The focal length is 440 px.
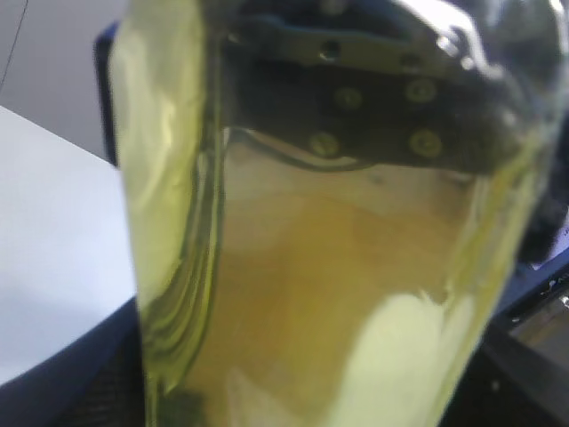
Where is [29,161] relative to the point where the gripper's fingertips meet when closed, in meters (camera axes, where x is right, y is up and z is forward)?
(-0.343, 0.082, 0.469)

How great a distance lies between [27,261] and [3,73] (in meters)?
0.778

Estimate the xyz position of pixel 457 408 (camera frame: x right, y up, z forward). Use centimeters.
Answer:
(3.7, -4.5, 9.4)

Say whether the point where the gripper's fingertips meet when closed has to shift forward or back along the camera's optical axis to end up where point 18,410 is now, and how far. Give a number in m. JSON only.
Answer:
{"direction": "back", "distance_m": 0.056}

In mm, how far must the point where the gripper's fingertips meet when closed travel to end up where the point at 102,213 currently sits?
522

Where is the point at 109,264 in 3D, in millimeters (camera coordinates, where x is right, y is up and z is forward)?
(-206, -77, 517)

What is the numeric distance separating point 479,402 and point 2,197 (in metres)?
0.561

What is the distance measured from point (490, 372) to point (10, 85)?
1221 mm

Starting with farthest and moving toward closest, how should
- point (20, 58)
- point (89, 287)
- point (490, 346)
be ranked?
point (20, 58)
point (89, 287)
point (490, 346)

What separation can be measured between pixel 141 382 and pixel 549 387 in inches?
3.20

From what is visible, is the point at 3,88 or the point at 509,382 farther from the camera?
the point at 3,88

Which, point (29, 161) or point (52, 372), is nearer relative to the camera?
point (52, 372)

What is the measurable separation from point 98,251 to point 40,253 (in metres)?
0.064

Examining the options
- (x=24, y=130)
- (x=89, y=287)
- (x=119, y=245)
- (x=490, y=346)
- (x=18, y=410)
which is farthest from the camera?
(x=24, y=130)

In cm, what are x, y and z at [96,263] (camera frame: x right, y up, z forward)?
(-21.7, -7.4, 50.7)

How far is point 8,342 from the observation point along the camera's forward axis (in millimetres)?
378

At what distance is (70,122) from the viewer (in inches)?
40.24

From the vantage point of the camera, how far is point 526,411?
69 mm

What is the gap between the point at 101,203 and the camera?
601 millimetres

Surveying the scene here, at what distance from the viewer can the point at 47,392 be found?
0.071 metres

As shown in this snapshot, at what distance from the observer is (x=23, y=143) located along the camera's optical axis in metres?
0.612

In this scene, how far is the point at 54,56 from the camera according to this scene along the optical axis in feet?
3.394

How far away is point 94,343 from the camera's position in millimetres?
87

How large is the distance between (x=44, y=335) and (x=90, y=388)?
0.386 meters

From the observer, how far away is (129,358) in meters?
0.093

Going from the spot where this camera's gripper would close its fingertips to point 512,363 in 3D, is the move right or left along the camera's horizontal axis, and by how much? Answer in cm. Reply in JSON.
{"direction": "right", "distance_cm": 3.9}

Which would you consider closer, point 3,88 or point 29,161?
point 29,161
